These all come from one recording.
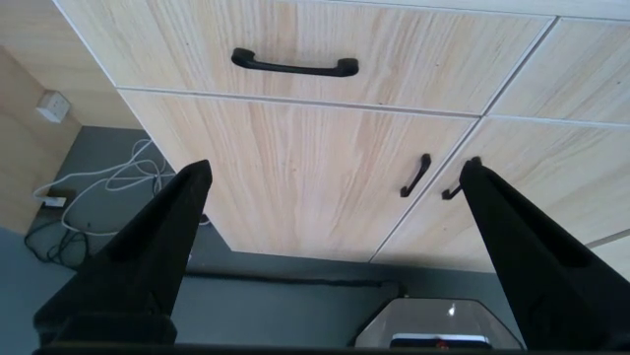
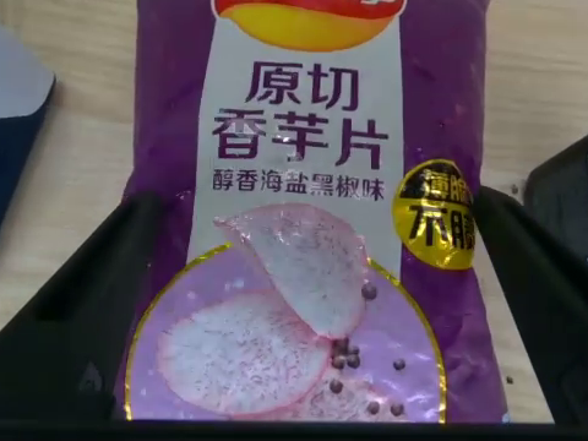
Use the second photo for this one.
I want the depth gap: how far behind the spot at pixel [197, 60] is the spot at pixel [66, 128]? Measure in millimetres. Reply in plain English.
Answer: That's about 104 mm.
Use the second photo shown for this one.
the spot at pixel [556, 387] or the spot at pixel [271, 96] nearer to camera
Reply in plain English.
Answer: It's the spot at pixel [556, 387].
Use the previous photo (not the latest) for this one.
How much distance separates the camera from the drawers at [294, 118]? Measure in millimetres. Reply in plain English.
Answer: The depth is 425 mm.
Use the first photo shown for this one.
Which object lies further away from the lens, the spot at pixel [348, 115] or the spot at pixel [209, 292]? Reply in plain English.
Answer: Probably the spot at pixel [209, 292].
